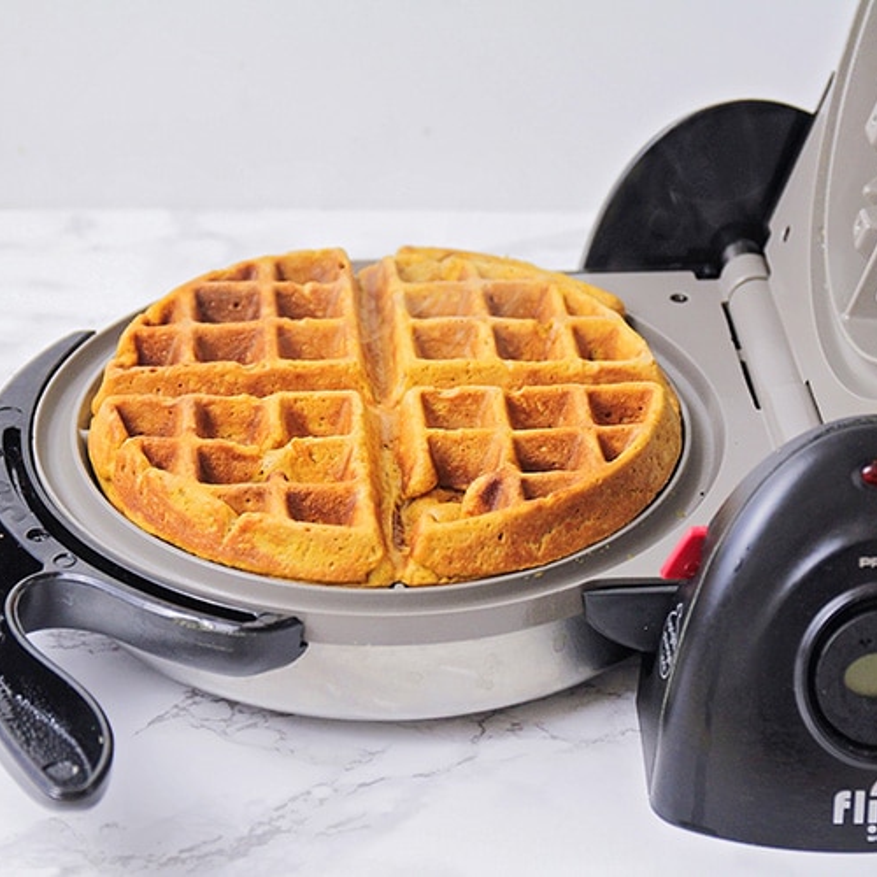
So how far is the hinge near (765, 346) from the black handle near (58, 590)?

About 25.2 cm

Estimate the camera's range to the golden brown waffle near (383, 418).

About 88.5 cm

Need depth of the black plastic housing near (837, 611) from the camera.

About 74.5 cm

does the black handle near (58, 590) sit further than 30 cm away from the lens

Yes

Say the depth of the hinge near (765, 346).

About 91.2 cm

